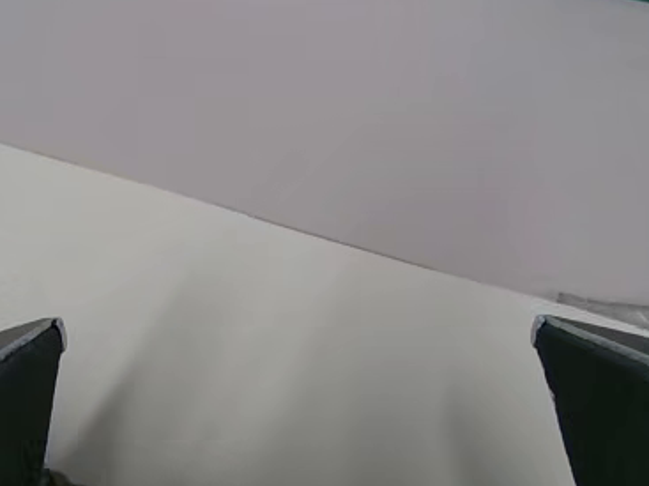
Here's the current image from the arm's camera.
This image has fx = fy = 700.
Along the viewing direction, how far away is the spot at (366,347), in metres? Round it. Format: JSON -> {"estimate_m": 0.16}
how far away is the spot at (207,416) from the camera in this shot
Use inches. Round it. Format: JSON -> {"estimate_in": 5}
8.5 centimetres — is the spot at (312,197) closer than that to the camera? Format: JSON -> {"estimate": false}
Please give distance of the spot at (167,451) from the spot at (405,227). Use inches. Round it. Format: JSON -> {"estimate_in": 4}
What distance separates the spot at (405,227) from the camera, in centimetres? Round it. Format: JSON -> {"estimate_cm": 19}
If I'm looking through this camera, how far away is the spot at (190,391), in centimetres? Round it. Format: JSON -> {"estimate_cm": 14}
